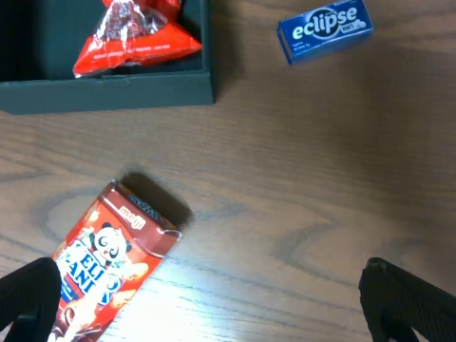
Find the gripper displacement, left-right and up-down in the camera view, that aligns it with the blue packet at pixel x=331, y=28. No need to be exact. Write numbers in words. one hundred eight millimetres to the right and seventy-three millimetres up
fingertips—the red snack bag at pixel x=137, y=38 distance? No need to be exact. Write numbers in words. two hundred twenty millimetres
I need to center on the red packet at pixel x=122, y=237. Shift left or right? left
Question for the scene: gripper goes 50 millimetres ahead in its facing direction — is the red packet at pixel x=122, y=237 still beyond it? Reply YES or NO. YES
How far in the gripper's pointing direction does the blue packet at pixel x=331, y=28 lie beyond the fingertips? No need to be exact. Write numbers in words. two hundred thirty-two millimetres
